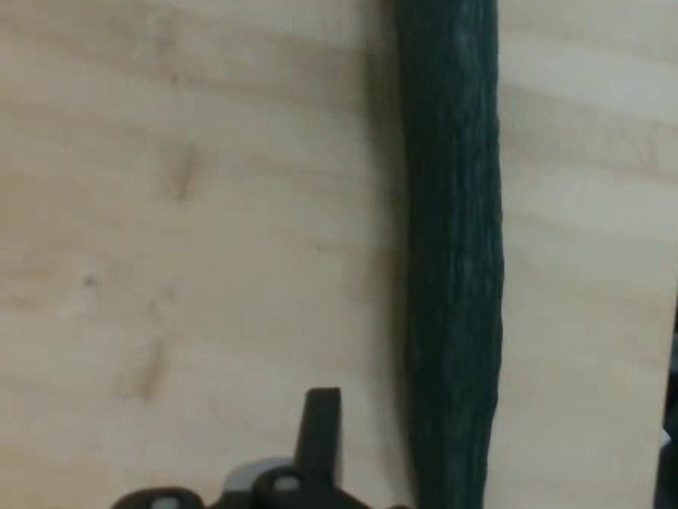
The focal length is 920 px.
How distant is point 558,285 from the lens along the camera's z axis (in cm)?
35.3

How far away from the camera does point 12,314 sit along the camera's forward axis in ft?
1.081

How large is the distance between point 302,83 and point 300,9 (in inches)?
1.13

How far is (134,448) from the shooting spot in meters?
0.329

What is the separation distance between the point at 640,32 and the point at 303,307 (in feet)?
0.577

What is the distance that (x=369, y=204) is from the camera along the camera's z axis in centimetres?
34.8

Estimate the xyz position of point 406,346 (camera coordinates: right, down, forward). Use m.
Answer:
(0.024, 0.034, 0.334)

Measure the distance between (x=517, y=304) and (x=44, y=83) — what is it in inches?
7.55

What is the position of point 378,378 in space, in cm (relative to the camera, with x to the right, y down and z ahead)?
(1.5, 4.6, 34.1)

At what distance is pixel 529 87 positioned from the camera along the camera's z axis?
1.183 feet

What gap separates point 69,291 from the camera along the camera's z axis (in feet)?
1.090

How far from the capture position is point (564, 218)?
0.356m

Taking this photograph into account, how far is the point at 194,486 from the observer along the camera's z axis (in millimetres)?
329

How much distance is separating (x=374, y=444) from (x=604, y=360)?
0.095 m

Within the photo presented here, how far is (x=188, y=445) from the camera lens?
0.331 meters

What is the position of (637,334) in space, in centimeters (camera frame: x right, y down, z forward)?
(11.6, 3.1, 35.4)

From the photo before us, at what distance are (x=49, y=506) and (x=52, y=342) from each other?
0.056 meters

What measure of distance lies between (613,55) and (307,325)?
16.4 cm
